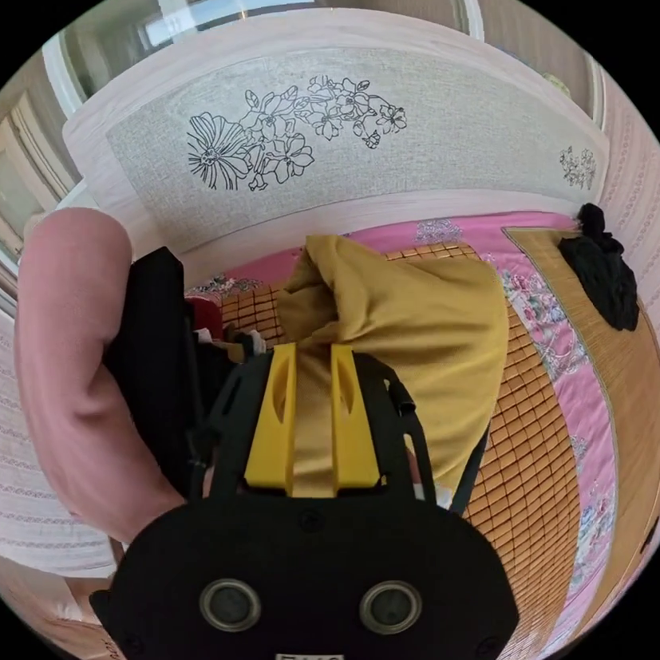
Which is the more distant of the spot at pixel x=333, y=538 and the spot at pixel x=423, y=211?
The spot at pixel x=423, y=211
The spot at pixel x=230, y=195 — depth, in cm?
30.6 centimeters
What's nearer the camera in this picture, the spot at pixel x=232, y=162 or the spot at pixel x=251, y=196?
The spot at pixel x=232, y=162
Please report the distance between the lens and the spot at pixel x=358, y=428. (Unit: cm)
7.2 centimeters
